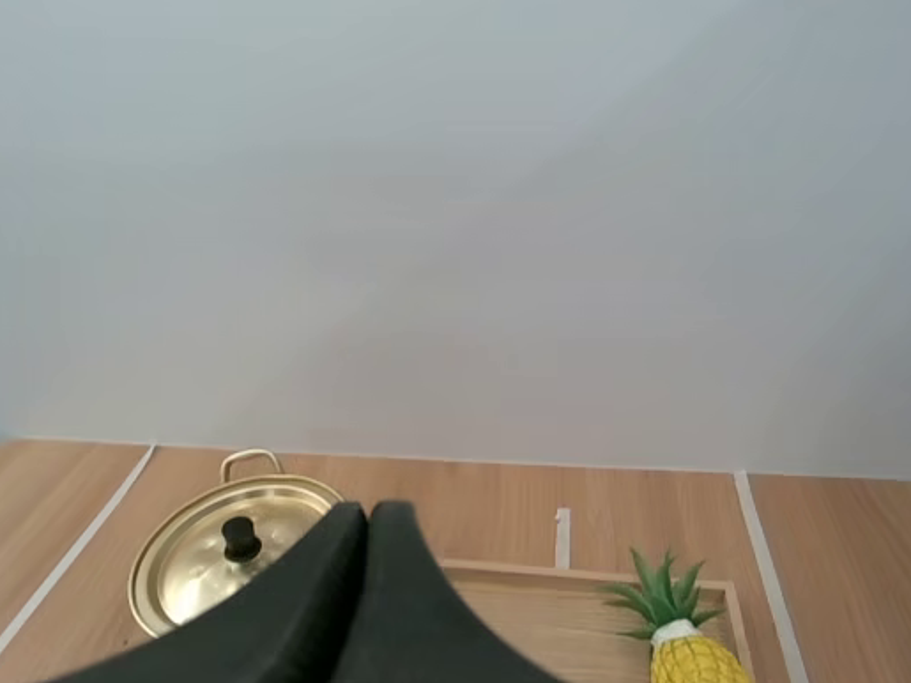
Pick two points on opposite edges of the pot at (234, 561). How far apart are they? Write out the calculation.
True span ~ 15.9 cm
Opposite edges: (136, 619), (289, 474)
Apparent span = sqrt((289 - 136)**2 + (619 - 474)**2) = 211 px
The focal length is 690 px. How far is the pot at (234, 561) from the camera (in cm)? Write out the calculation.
Distance from the camera = focal length * true span / apparent span = 690 * 15.9 / 211 = 52.0 cm
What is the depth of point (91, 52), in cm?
53.3
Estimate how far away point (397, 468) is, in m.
0.695
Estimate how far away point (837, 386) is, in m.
0.583
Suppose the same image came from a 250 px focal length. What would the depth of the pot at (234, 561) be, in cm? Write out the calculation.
Distance from the camera = focal length * true span / apparent span = 250 * 15.9 / 211 = 18.8 cm
